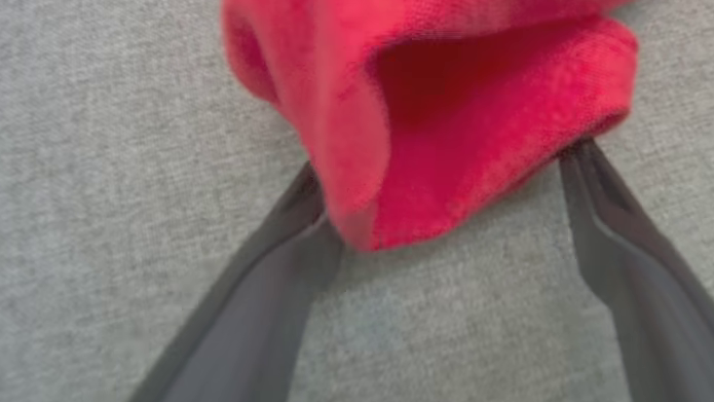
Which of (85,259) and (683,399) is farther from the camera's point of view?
(85,259)

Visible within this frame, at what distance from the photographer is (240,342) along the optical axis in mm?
70

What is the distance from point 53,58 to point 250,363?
0.290 ft

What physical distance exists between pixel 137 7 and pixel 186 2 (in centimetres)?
1.1

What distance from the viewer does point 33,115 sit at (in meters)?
0.114

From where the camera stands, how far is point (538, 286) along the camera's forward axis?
98 millimetres

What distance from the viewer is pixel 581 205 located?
0.274ft

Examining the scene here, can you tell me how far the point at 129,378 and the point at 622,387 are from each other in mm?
90

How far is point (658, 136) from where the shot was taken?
10.2 centimetres

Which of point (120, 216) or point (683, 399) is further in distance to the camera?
point (120, 216)

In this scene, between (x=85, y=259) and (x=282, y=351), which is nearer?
(x=282, y=351)

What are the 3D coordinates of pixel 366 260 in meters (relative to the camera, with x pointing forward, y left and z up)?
(0.101, -0.002, -0.011)

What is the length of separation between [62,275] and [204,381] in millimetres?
53

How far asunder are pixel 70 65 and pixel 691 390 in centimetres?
12.9

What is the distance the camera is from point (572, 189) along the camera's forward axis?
88mm

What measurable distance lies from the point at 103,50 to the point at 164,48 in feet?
0.044

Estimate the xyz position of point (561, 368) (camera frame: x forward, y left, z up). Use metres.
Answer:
(0.096, -0.039, -0.032)

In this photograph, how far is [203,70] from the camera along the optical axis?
114 mm

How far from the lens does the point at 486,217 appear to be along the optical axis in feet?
0.333

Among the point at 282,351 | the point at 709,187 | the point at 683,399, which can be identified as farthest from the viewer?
the point at 709,187

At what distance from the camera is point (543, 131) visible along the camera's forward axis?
8.3cm

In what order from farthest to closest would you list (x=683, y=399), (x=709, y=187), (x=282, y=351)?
1. (x=709, y=187)
2. (x=282, y=351)
3. (x=683, y=399)

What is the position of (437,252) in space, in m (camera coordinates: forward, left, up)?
(0.101, -0.016, -0.010)
